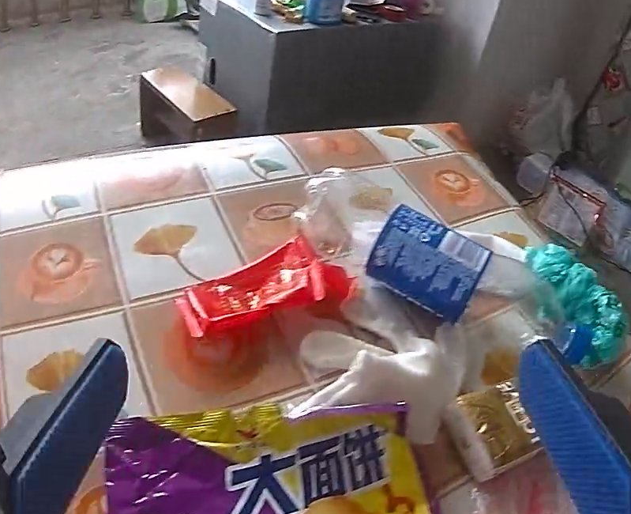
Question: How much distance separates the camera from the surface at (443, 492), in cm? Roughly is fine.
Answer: 26 cm

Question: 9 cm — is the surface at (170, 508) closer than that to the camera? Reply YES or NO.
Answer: NO

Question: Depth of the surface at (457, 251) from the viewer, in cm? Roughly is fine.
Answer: 33 cm

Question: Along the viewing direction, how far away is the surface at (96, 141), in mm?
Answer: 1233 mm

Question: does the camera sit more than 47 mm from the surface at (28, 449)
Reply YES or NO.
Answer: YES

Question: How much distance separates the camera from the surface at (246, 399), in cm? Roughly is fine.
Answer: 29 cm

